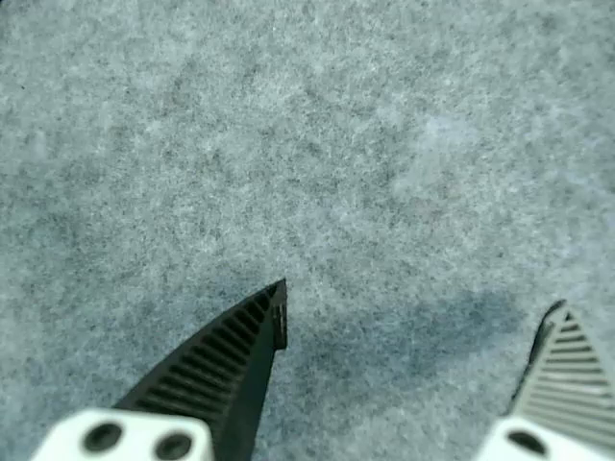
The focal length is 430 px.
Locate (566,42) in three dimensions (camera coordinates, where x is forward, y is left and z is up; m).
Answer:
(0.123, -0.073, 0.053)

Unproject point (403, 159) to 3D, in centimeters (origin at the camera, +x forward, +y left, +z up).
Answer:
(12.9, -2.8, 2.1)

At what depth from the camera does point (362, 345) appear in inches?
5.07

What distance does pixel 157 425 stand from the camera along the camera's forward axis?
6.7 centimetres

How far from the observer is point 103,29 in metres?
0.147

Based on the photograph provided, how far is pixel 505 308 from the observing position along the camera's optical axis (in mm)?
123

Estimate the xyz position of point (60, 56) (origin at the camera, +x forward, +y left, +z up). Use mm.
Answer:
(149, 85, 60)

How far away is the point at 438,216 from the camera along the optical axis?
0.416 ft

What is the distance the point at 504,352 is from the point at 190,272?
96 millimetres

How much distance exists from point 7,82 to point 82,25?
0.112ft

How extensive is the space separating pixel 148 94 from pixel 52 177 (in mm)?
44

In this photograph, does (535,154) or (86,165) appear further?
(86,165)

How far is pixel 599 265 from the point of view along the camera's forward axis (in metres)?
0.119

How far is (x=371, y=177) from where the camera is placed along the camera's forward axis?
0.427ft

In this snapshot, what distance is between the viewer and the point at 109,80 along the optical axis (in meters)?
0.145

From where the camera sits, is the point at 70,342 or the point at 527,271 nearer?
the point at 527,271

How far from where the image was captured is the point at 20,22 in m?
0.153

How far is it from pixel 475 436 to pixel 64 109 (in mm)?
164

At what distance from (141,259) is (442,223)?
0.311 feet

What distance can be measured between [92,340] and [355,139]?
106 mm

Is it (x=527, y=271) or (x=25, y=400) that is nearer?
(x=527, y=271)
